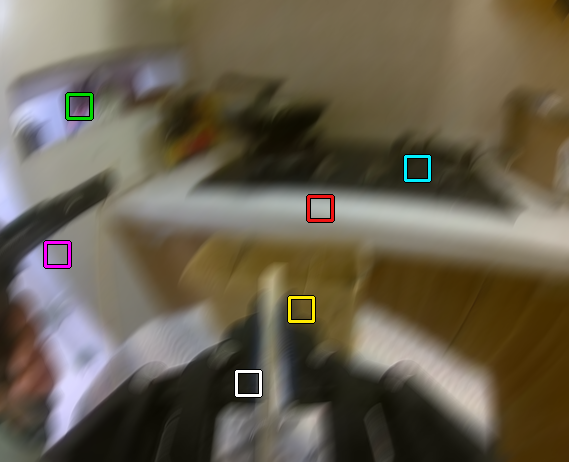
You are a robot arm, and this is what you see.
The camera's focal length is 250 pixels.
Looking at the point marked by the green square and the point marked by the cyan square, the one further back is the point marked by the green square.
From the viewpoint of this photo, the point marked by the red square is 41cm away.
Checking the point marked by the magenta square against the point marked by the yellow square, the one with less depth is the point marked by the yellow square.
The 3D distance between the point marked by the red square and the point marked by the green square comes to 104cm.
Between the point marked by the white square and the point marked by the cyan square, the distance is 57cm.
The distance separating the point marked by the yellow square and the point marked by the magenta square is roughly 72cm.
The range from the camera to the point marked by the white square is 7cm.
